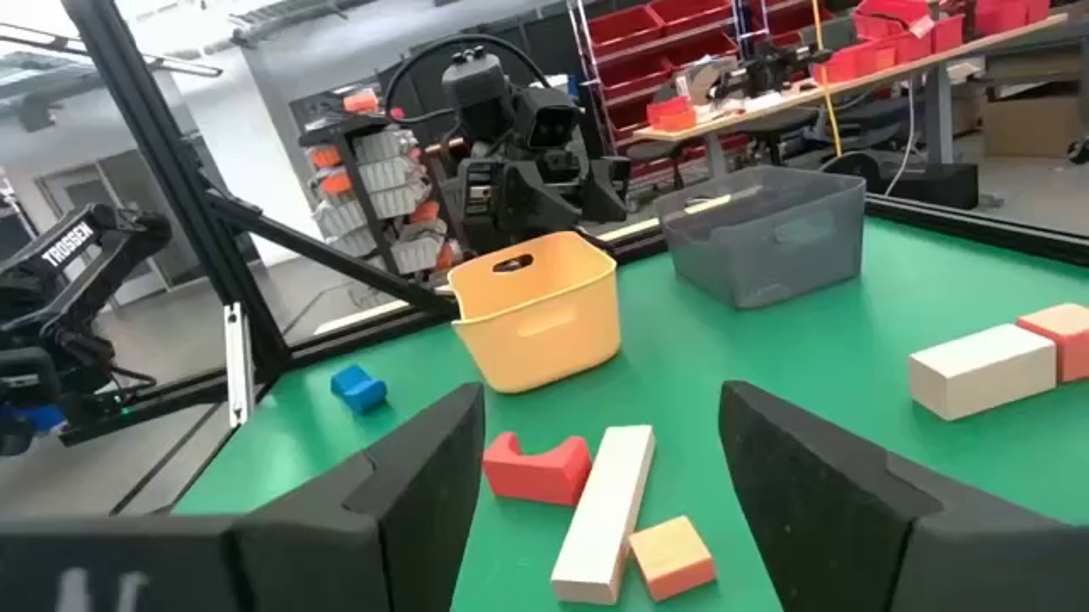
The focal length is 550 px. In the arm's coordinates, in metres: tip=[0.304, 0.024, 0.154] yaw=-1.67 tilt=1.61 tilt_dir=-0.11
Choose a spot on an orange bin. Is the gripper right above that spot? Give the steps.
Orange bin: at (538, 322)
Where the gripper would land: below the image
Offset right in the image ≈ -0.043 m
Offset up in the image ≈ 0.300 m
Image right, in the arm's axes = (cos(yaw), sin(yaw)) = (cos(-1.67), sin(-1.67)) = (-0.099, -0.995)
Image up, in the arm's axes = (-sin(yaw), cos(yaw)) = (0.995, -0.099)
Move = offset right × image right + offset up × image up = -0.043 × (-0.099, -0.995) + 0.300 × (0.995, -0.099) = (0.303, 0.013) m
Target = tip + move = (0.304, 0.024) + (0.303, 0.013) = (0.607, 0.037) m
Length of the move = √(0.303² + 0.013²) = 0.303 m
Lined up (within 0.02 m)? 0.303 ≥ 0.02, so no
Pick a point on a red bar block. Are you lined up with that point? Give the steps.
Red bar block: at (541, 476)
Where the gripper would land: below the image
Offset right in the image ≈ -0.056 m
Offset up in the image ≈ 0.175 m
Image right, in the arm's axes = (cos(yaw), sin(yaw)) = (cos(-1.67), sin(-1.67)) = (-0.099, -0.995)
Image up, in the arm's axes = (-sin(yaw), cos(yaw)) = (0.995, -0.099)
Move = offset right × image right + offset up × image up = -0.056 × (-0.099, -0.995) + 0.175 × (0.995, -0.099) = (0.180, 0.038) m
Target = tip + move = (0.304, 0.024) + (0.180, 0.038) = (0.484, 0.062) m
Length of the move = √(0.180² + 0.038²) = 0.184 m
Lined up (within 0.02 m)? 0.184 ≥ 0.02, so no
